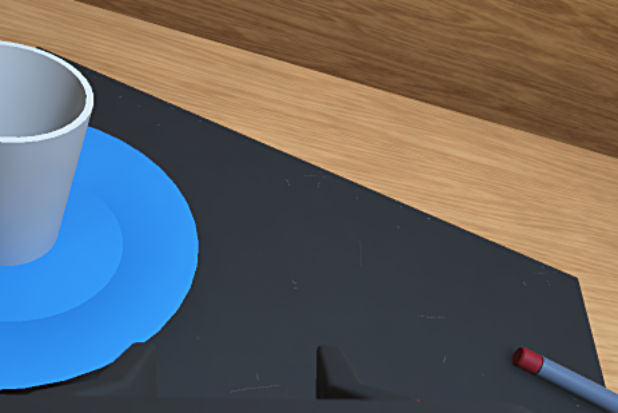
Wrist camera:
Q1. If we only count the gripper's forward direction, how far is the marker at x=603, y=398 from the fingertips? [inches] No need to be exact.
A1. around 7 in

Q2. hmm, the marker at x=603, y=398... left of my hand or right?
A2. right

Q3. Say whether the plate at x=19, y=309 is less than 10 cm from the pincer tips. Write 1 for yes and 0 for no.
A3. 0

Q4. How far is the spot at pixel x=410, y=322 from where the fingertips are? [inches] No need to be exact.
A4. around 9 in

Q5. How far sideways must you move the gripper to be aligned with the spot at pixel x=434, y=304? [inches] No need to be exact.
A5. right by 4 in

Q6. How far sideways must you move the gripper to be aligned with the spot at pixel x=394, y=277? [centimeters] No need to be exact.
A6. right by 9 cm

